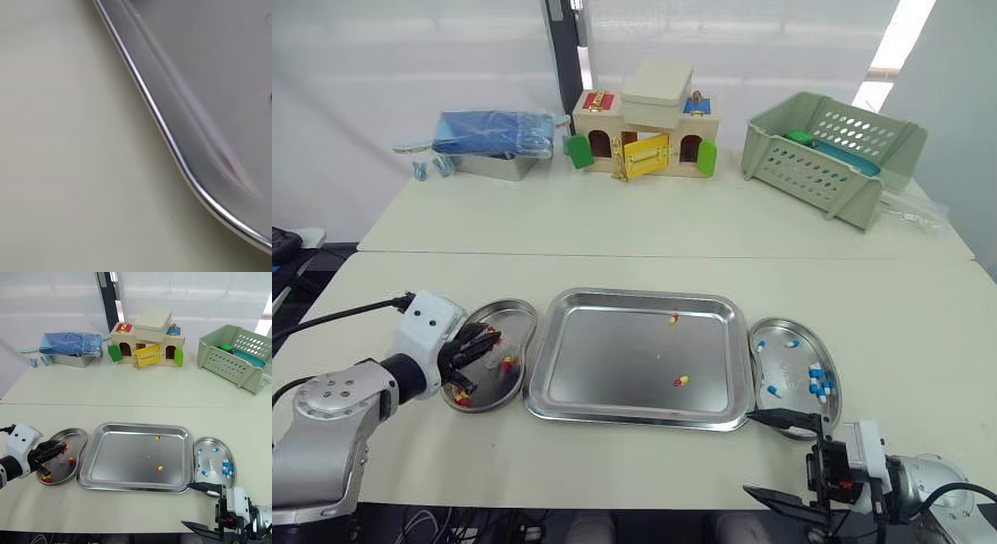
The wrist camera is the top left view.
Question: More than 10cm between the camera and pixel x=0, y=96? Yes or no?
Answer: Yes.

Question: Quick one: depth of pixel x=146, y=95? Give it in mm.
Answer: About 184mm.

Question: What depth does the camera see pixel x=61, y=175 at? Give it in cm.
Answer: Pixel x=61, y=175 sits about 18.6cm away.

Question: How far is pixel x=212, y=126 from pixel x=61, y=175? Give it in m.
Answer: That's roughly 0.063m.

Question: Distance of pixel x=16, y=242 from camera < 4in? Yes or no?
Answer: No.

